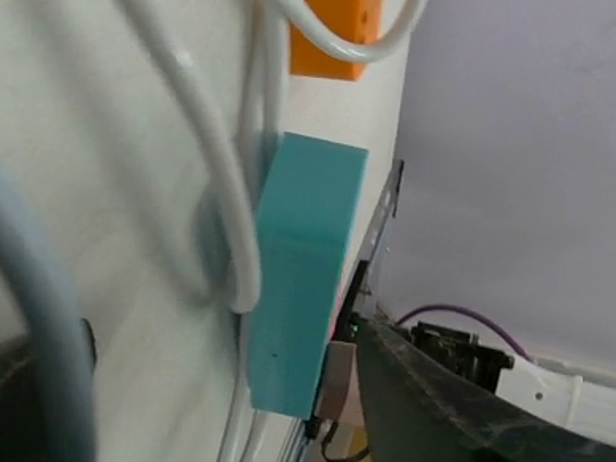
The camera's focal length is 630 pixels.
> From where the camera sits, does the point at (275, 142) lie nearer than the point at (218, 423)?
Yes
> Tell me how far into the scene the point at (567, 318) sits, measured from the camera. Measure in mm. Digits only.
889
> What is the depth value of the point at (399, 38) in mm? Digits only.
252
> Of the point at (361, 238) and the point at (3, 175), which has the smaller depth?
point at (3, 175)
